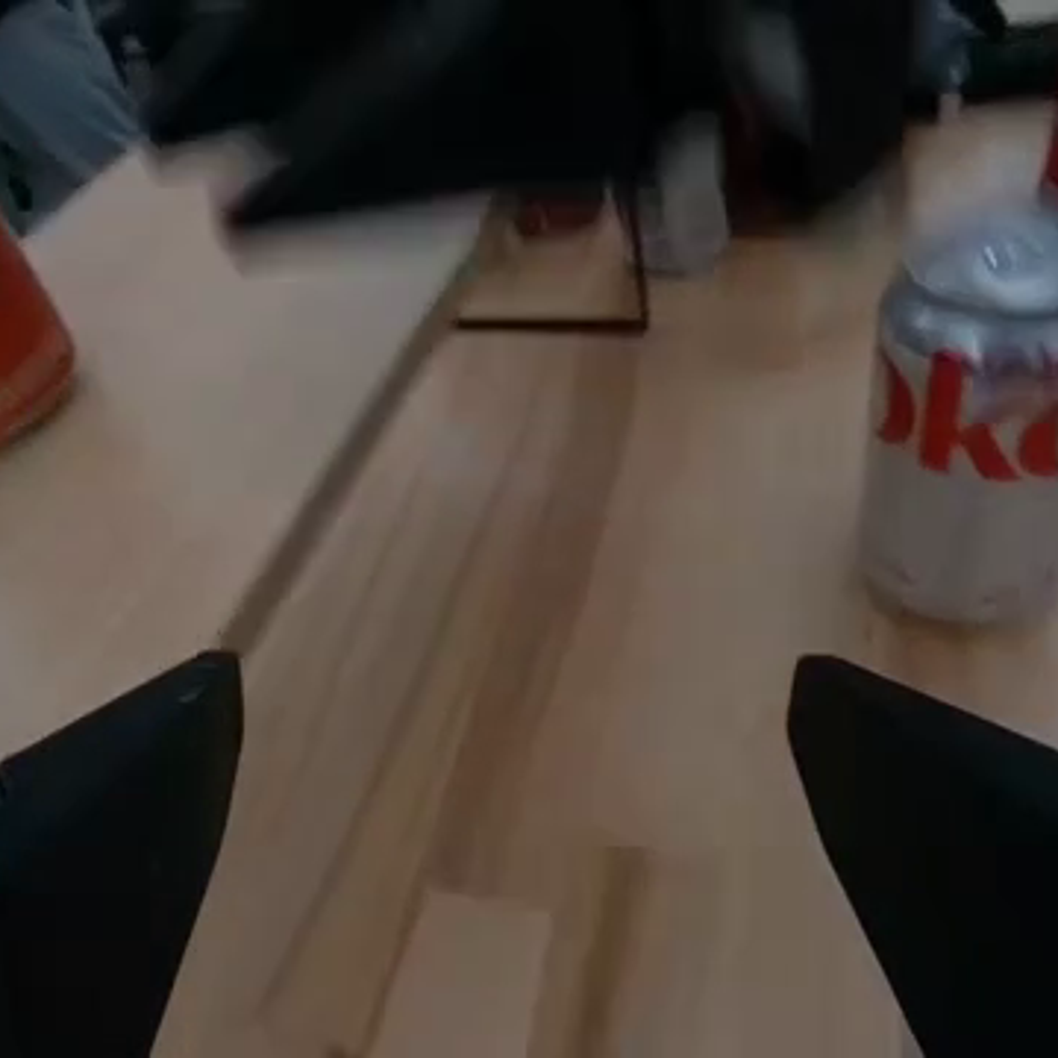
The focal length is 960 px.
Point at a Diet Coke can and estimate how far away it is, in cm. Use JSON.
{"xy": [1009, 298], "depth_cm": 24.3}
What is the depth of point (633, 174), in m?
0.171
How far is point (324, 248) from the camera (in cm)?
30.0
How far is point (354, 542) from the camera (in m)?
0.416
